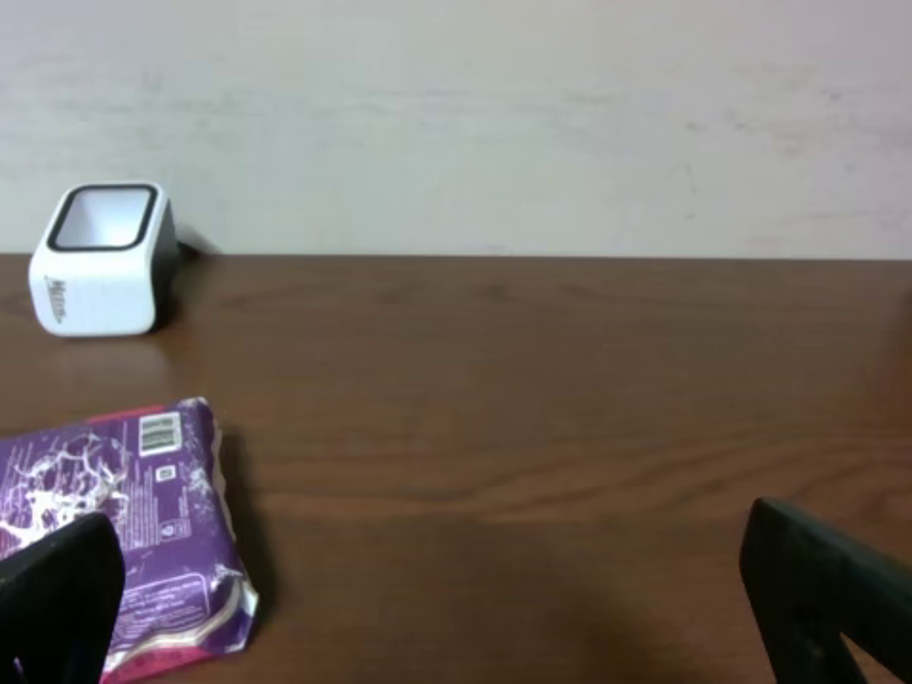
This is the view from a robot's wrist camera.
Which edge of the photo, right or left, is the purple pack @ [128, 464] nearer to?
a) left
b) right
a
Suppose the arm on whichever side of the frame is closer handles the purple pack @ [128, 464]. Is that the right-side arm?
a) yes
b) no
b
